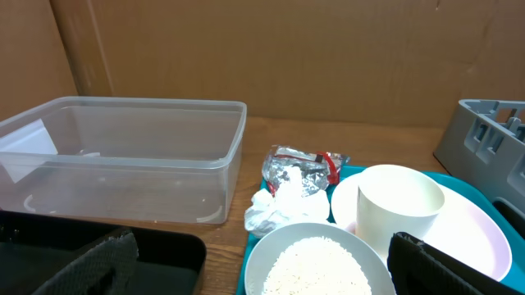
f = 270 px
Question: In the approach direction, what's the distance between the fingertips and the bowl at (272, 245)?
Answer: 4.7 in

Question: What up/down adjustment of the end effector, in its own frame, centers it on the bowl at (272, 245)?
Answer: 5.0 in down

